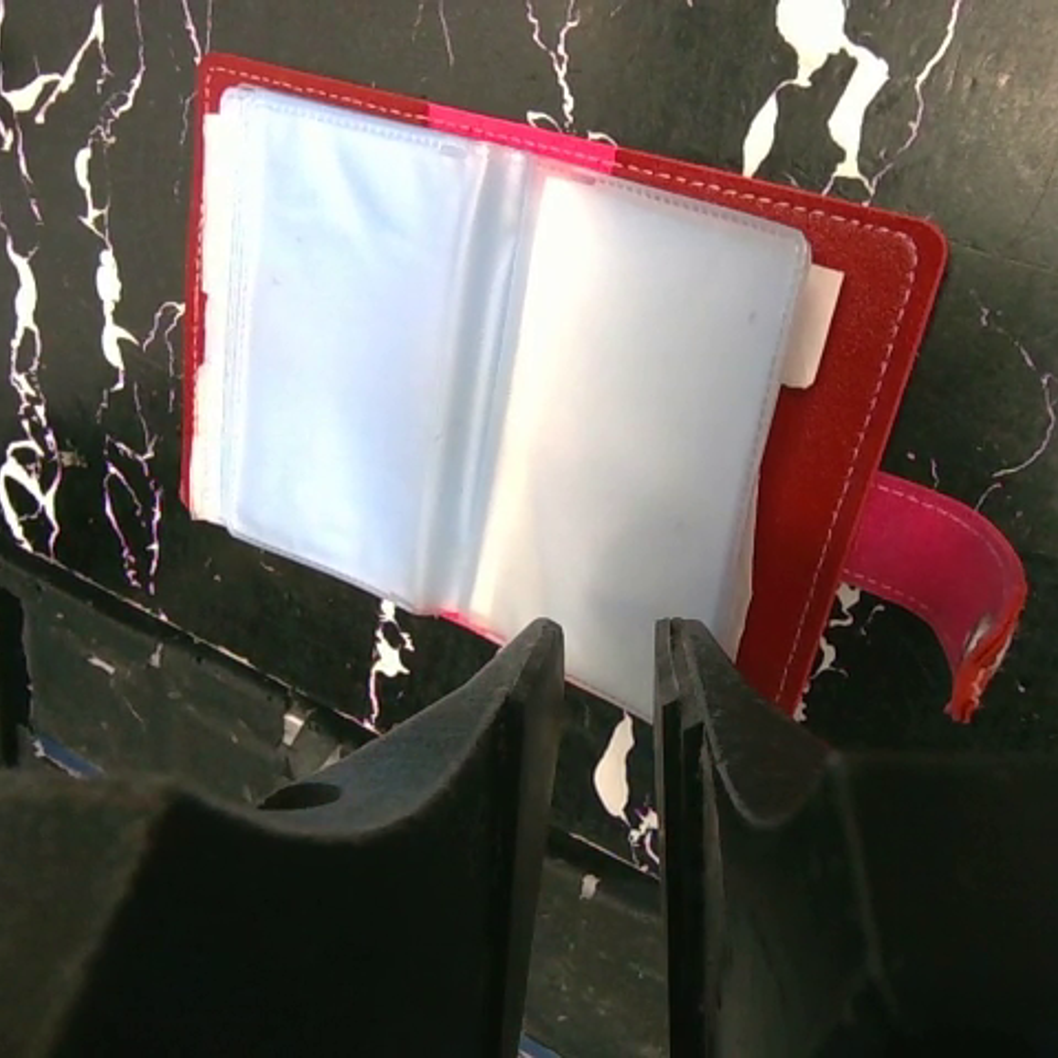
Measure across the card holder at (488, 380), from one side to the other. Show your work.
Physical size ≈ 9.4 cm
Edges: (415, 609), (526, 153)
Size in pixels = √((526 - 415)² + (609 - 153)²) = 469 px
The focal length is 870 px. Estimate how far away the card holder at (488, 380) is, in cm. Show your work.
Depth = focal length × physical size / size in pixels = 870 × 9.4 / 469 = 17.4 cm
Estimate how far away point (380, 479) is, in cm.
18.0
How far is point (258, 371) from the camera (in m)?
0.18
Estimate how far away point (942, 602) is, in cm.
14.3
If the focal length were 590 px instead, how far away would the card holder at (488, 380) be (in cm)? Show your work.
Depth = focal length × physical size / size in pixels = 590 × 9.4 / 469 = 11.8 cm
